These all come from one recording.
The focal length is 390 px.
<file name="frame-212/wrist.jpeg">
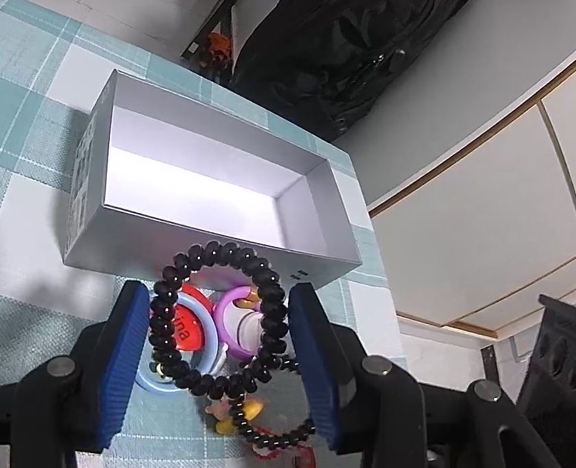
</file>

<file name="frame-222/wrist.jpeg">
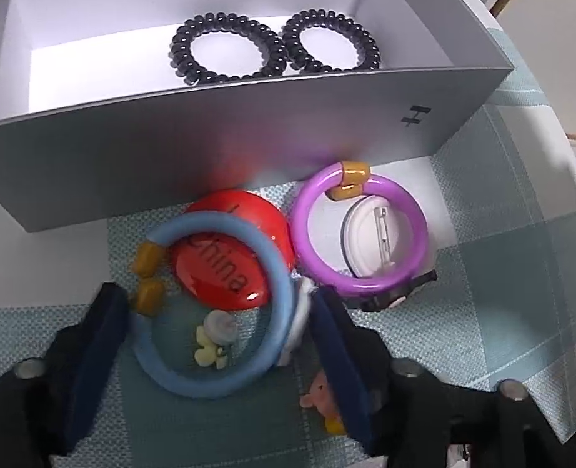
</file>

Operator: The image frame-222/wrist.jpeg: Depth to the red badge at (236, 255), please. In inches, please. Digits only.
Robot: 5.0
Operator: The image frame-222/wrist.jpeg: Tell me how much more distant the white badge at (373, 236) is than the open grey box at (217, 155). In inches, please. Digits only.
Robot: 1.6
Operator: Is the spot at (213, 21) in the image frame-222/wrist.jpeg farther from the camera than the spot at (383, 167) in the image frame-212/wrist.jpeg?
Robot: No
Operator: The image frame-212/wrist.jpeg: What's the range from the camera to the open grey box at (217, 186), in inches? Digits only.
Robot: 11.6
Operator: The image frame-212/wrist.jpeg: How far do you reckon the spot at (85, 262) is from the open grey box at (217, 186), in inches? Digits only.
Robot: 5.3
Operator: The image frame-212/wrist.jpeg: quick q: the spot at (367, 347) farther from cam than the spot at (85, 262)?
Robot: Yes
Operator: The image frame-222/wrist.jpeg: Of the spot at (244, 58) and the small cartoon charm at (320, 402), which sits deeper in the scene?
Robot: spot at (244, 58)
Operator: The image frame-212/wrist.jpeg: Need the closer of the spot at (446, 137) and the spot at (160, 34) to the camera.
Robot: spot at (446, 137)
